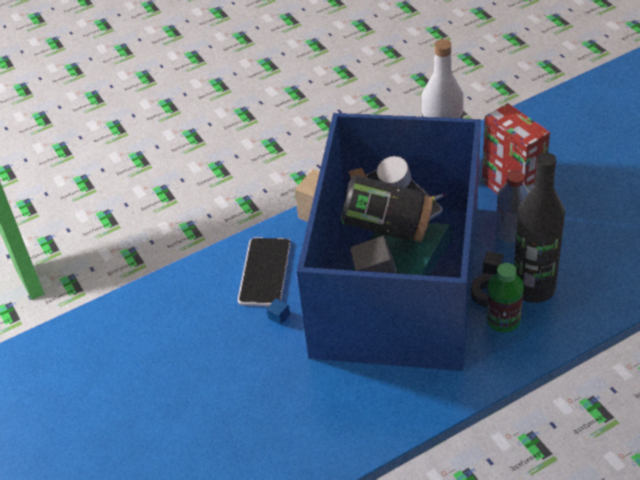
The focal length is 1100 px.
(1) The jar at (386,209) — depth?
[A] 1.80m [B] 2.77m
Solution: A
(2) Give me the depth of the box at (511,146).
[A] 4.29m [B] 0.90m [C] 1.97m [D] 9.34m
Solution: C
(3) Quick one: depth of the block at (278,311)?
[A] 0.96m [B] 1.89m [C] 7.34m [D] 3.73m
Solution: B
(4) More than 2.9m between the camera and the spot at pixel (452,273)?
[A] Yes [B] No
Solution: B
